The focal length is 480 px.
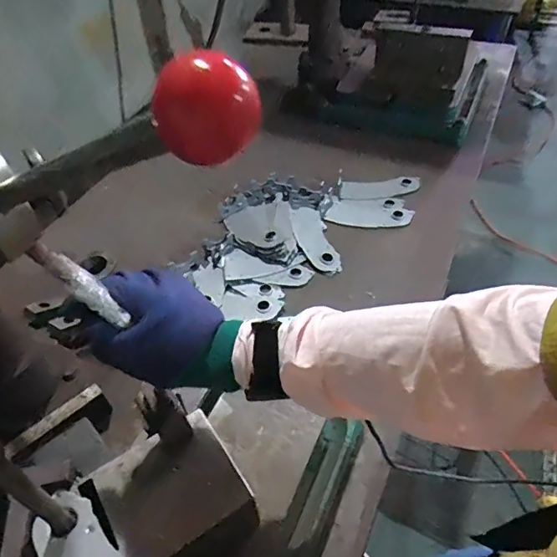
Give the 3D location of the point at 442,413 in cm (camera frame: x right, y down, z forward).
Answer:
(11.7, 9.6, 33.9)

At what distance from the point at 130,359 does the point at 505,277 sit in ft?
6.00

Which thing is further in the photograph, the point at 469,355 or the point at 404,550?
the point at 404,550

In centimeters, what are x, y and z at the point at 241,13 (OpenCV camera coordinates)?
(-15.5, -110.0, 197.8)

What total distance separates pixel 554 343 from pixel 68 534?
44.7 centimetres

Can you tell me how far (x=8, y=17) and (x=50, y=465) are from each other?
1.15 m

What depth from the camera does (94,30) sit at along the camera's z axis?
1414mm

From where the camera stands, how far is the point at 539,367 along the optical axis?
0.28 m

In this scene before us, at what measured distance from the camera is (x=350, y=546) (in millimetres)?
560

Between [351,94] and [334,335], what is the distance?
952 millimetres

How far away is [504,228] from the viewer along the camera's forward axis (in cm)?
224.2

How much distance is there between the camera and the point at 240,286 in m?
0.84

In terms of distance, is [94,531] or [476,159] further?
[476,159]

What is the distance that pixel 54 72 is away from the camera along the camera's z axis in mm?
1324

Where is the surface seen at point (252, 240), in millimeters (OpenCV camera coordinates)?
(-50, -72, 897)

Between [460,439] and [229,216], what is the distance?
688 millimetres

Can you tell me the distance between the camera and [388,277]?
95.7 centimetres

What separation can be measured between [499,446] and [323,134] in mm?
1103

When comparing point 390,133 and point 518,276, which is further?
point 518,276

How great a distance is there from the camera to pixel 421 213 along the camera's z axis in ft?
4.62

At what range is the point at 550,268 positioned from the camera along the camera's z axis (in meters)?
1.91

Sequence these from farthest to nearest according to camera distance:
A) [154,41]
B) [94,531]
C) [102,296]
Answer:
[154,41] → [94,531] → [102,296]

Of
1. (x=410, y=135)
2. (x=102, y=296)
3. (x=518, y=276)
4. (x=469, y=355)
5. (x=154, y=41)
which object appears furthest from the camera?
(x=518, y=276)
